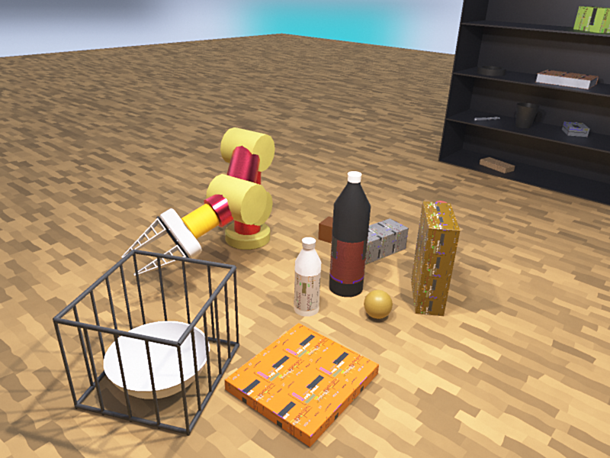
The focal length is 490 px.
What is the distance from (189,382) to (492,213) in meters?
1.226

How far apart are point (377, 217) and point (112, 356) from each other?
3.205ft

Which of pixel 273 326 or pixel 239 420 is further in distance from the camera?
pixel 273 326

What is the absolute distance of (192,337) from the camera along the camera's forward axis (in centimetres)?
81.3

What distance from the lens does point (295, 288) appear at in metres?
1.147

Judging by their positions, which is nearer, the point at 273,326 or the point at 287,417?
the point at 287,417

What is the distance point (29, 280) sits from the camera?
1263 millimetres

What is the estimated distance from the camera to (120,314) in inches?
45.27

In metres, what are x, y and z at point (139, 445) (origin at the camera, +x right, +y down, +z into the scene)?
(-0.280, 0.365, 0.833)

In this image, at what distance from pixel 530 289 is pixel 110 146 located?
1.827 meters

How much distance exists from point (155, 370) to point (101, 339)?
4.89 inches

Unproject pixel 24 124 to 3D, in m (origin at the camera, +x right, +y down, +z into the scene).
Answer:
(-1.428, -0.531, 2.517)

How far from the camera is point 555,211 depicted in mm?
1736

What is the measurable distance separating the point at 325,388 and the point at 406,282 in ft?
1.554

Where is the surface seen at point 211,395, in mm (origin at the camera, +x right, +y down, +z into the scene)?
(-176, 312, 929)

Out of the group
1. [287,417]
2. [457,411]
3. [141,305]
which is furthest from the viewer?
[141,305]

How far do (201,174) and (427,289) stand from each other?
1.130 meters

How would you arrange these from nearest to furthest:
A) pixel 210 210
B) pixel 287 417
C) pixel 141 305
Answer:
pixel 287 417 → pixel 141 305 → pixel 210 210

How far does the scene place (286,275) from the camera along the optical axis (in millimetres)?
1319

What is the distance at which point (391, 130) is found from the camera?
8.544ft

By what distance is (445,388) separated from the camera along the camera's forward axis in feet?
3.174

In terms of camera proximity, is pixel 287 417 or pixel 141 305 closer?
pixel 287 417

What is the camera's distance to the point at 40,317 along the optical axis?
1132 mm
